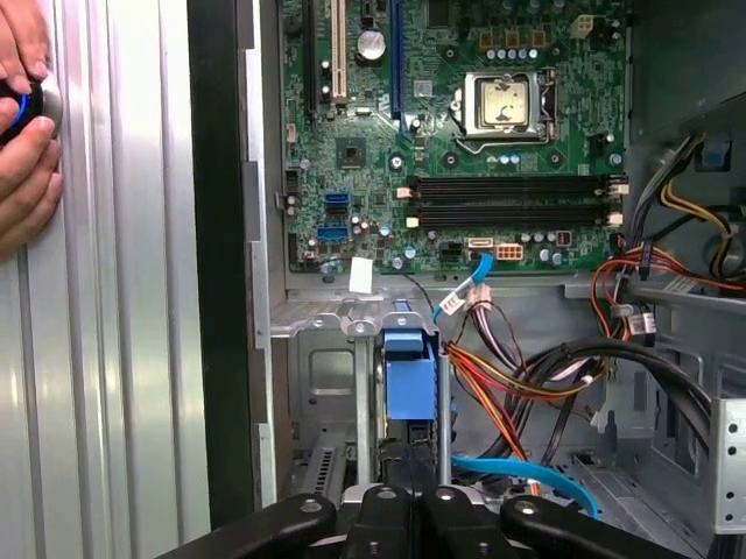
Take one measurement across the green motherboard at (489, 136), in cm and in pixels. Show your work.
True span ≈ 24.4 cm
Edges: (286, 136), (624, 136)
Apparent span = 624 − 286 = 338 px
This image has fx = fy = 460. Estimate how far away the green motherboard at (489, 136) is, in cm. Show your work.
Depth = focal length × true span / apparent span = 460 × 24.4 / 338 = 33.2 cm
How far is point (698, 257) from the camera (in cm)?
34.4
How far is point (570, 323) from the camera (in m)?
0.351
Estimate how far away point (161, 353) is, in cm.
36.4
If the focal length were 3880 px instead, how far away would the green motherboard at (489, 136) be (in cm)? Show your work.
Depth = focal length × true span / apparent span = 3880 × 24.4 / 338 = 280.1 cm
